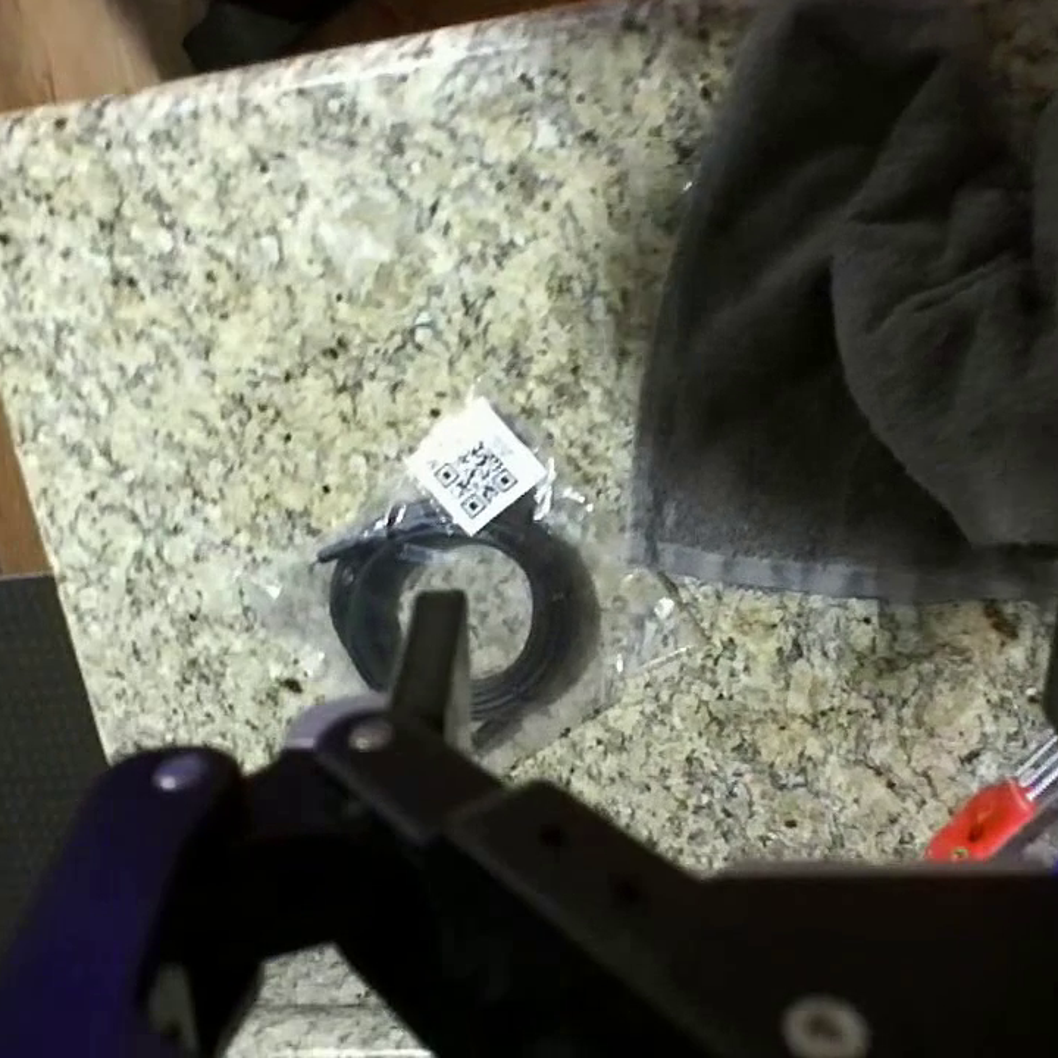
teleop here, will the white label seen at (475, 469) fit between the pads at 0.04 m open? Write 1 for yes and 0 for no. 0
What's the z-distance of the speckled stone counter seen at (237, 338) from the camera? around 0.553 m
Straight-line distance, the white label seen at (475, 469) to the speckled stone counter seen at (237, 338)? around 0.142 m
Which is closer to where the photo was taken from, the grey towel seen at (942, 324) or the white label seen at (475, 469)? the grey towel
